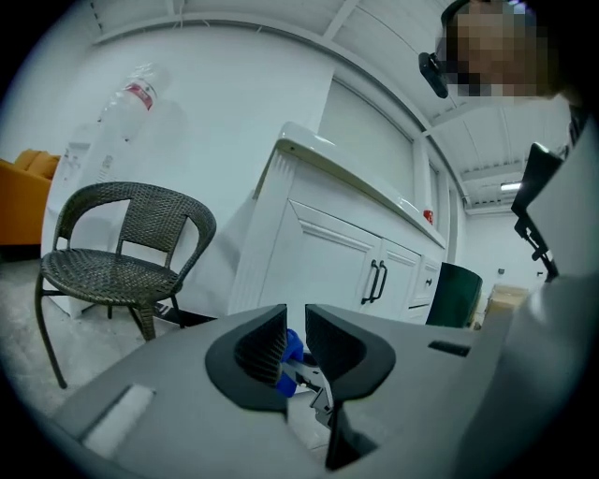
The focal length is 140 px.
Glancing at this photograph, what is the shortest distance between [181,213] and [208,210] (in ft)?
0.46

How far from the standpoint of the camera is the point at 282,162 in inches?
10.17

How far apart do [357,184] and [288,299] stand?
0.994ft

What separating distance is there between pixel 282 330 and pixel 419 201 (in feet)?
7.09

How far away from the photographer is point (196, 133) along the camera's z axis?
2.005ft

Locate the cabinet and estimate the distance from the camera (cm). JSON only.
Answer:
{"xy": [328, 263], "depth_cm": 30.6}

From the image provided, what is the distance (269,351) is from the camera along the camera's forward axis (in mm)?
80

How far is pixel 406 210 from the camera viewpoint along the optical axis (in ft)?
1.25

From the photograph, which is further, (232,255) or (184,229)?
(232,255)

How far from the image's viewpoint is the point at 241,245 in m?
0.70

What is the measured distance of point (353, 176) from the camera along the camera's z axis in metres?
0.29

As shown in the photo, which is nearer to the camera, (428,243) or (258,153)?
(428,243)

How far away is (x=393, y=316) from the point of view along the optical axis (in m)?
0.42

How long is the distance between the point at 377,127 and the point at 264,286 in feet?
6.88

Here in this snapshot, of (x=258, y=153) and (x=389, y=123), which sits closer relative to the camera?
(x=258, y=153)

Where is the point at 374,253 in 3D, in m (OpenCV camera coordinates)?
(0.213, 0.047, 0.362)

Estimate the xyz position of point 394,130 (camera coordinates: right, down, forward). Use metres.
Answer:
(1.381, -1.511, 1.508)

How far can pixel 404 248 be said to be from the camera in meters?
0.42
